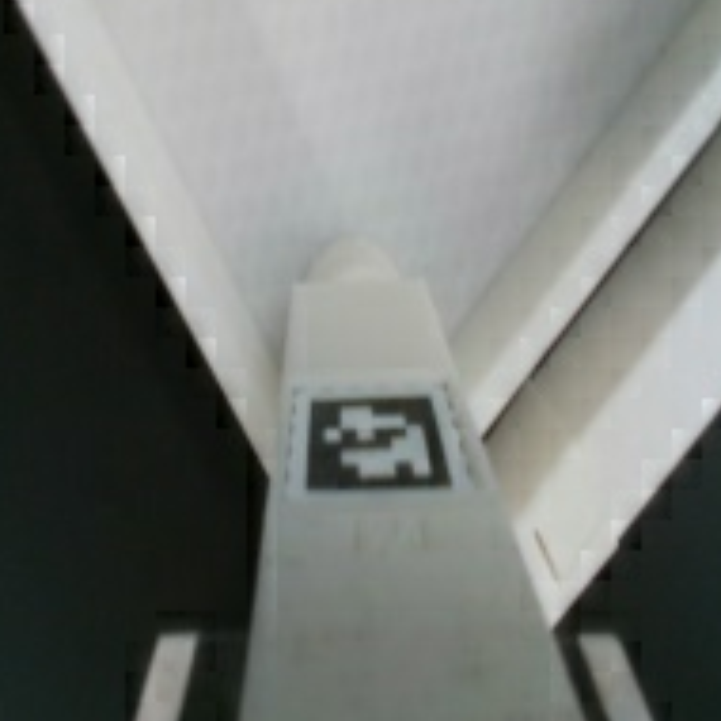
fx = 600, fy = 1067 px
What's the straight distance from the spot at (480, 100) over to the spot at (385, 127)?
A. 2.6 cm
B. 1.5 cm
A. 2.6 cm
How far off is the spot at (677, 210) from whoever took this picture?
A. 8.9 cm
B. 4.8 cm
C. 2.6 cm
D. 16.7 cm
D. 16.7 cm
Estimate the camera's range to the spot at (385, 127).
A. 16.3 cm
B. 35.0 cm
A. 16.3 cm
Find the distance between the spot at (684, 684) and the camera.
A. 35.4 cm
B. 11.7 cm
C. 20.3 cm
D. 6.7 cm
C. 20.3 cm
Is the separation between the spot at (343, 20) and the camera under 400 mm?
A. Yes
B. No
A. Yes
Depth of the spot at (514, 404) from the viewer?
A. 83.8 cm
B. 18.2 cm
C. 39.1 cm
B. 18.2 cm
